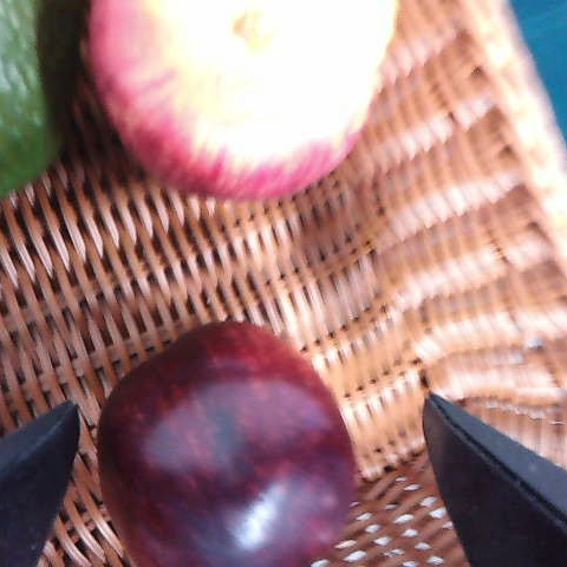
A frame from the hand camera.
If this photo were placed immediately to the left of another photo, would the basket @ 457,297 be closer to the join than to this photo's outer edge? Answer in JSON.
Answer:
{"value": "yes"}
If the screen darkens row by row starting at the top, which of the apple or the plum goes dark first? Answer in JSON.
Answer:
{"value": "the apple"}
